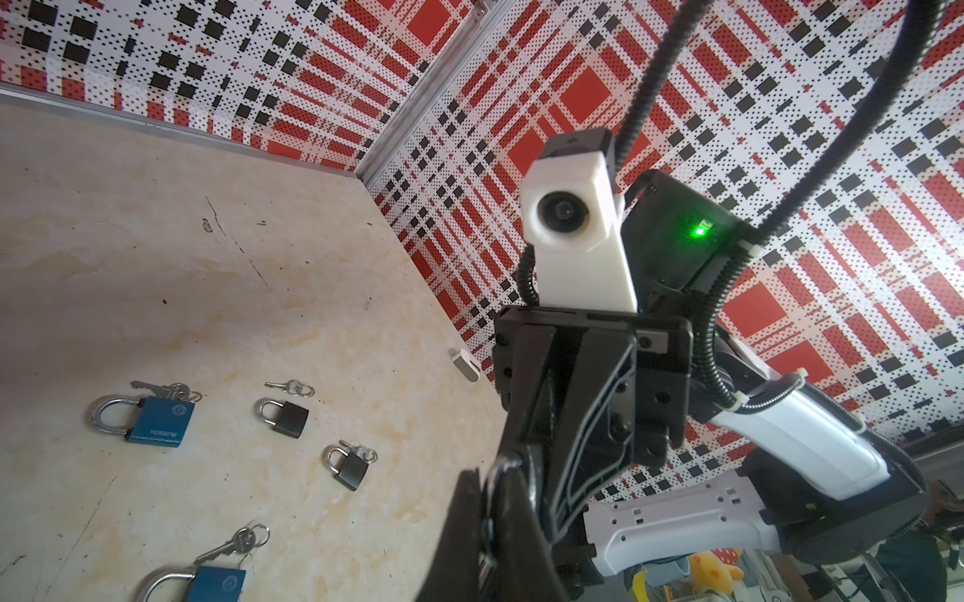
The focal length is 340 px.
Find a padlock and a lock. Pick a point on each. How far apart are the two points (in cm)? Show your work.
Padlock: pixel (289, 421), depth ~ 37.7 cm
Lock: pixel (349, 471), depth ~ 39.6 cm
Difference across the image ~ 8.5 cm
Depth difference = 39.6 - 37.7 = 1.9 cm
Straight-line distance = sqrt(difference across the image**2 + depth difference**2) = sqrt(8.5**2 + 1.9**2) = 8.7 cm
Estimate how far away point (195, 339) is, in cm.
36.2
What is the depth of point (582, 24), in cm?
63.0
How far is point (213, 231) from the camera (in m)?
0.45
